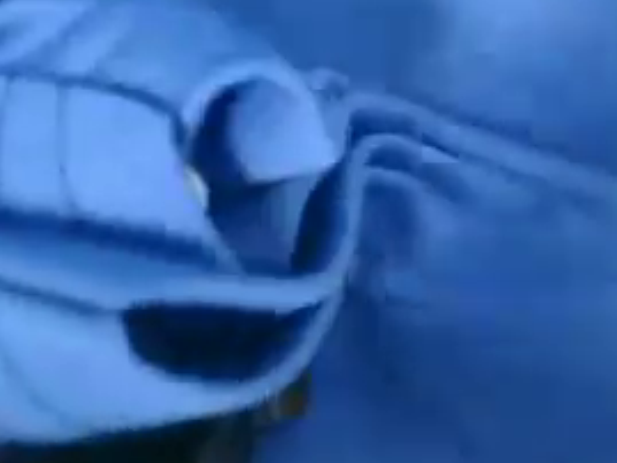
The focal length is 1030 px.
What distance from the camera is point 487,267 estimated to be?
0.438 ft

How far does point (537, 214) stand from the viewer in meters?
0.133

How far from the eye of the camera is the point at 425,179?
0.129 meters

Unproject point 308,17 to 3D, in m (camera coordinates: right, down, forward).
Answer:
(0.000, -0.025, 0.121)

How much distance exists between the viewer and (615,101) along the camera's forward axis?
0.429ft

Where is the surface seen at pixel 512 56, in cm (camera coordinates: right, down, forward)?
(2.6, -2.2, 12.7)

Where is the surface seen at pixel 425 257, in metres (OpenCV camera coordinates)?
(0.015, 0.003, 0.132)

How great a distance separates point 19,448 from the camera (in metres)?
0.097

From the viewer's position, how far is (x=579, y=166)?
133 millimetres

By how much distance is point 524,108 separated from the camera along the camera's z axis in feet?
0.424

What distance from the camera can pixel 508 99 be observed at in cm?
12.9

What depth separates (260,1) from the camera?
0.119 m
